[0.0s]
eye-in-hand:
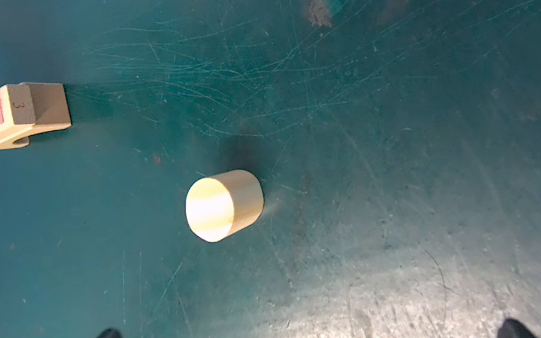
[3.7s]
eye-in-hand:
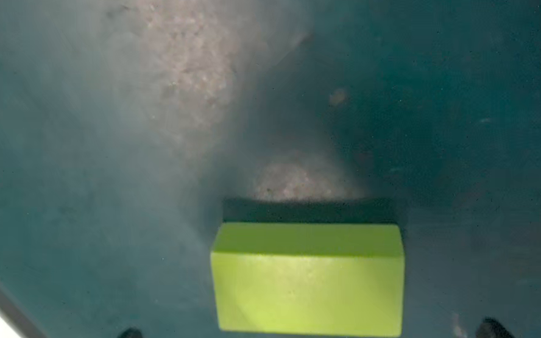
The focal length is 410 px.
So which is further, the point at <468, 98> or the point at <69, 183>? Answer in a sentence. It would be the point at <69, 183>.
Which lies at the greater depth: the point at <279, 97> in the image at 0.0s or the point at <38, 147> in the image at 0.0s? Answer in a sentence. The point at <38, 147> in the image at 0.0s is the more distant one.
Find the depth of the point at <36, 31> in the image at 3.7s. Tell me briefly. 4.2 in from the camera.
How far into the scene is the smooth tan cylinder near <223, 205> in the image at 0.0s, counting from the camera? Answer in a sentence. It's about 8.3 in away.
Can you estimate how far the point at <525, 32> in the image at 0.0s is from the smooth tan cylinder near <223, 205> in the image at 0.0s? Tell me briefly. About 6.2 in.
